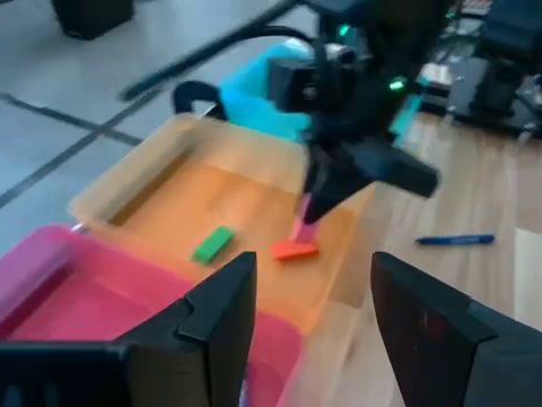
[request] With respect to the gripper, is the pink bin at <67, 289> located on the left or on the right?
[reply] Left!
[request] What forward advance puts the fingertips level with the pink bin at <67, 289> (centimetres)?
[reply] 20.1 centimetres or so.
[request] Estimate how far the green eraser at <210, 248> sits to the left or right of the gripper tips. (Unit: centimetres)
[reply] 8.9 centimetres to the left.
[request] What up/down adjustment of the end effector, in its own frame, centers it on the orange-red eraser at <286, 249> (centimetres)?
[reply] It's 11.3 centimetres down in the gripper's frame.
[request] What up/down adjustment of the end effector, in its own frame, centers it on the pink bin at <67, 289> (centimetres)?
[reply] It's 13.7 centimetres down.
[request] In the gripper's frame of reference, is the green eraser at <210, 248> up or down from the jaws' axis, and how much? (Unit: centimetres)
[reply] Shift 11.1 centimetres down.
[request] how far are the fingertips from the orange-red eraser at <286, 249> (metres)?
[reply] My estimate: 0.266 metres.
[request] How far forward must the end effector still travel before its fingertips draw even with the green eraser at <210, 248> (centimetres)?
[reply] The green eraser at <210, 248> is 23.9 centimetres ahead.
